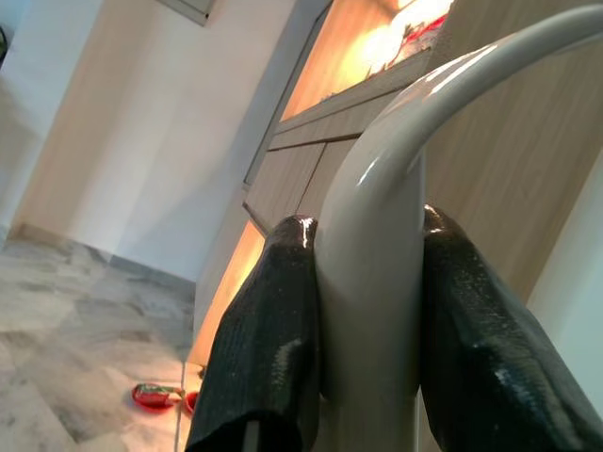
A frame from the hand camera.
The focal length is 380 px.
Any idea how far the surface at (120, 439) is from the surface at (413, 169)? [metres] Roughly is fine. 1.49
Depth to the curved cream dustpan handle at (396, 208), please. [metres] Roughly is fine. 0.06
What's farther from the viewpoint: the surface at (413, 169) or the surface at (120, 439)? surface at (120, 439)
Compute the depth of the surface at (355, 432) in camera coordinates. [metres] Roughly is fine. 0.07
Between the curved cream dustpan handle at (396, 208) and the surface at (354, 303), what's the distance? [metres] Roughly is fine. 0.02
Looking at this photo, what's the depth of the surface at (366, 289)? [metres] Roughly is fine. 0.07
